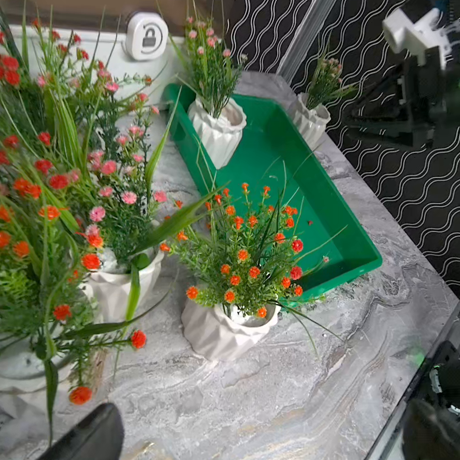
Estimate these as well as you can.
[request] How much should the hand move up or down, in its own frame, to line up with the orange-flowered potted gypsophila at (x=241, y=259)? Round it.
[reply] 3 centimeters down
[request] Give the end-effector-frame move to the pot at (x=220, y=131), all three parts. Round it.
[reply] 7 centimeters to the left, 3 centimeters up, 42 centimeters forward
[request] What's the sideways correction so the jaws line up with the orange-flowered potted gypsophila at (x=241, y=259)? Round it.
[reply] 2 centimeters to the left
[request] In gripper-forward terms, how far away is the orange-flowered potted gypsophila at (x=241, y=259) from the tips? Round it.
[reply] 15 centimeters
